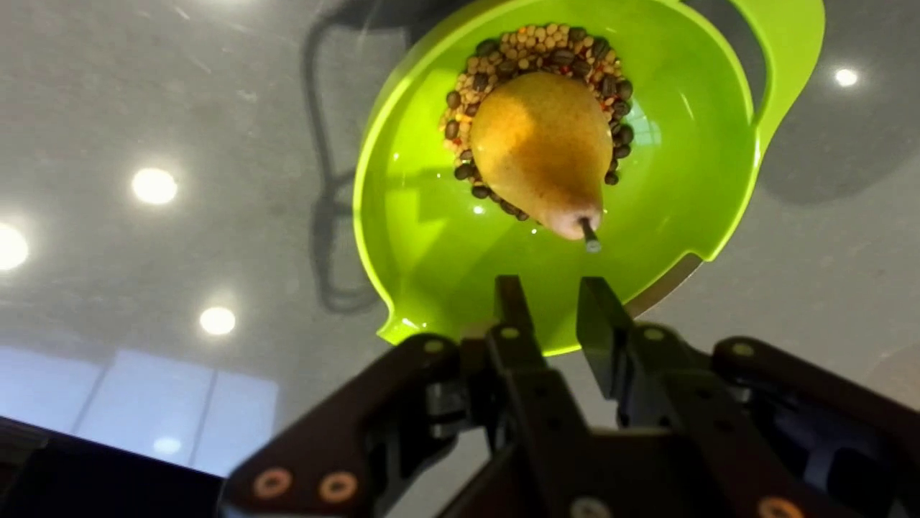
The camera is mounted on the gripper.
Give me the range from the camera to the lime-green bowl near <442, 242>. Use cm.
Depth: 31 cm.
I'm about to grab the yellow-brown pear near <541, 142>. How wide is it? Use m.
About 0.07 m across.
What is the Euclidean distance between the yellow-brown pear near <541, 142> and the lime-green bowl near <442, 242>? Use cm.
Around 10 cm.
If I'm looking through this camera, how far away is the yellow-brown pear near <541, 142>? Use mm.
Looks like 236 mm.
